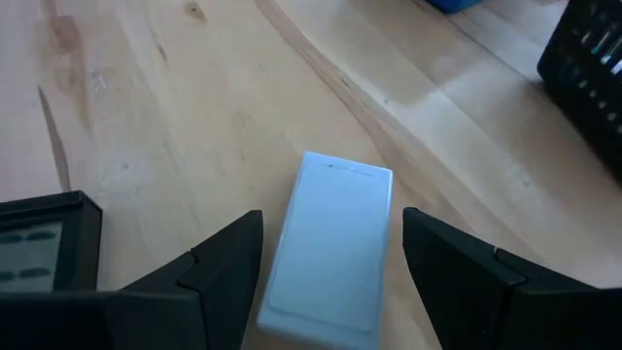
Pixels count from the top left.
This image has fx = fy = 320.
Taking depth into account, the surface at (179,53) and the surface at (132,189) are 80 mm apart.
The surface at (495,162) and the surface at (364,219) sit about 79 mm from each other.
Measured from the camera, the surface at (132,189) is 121 mm away.
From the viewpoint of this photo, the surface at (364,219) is 107 mm away.
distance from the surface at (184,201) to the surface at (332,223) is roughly 57 mm
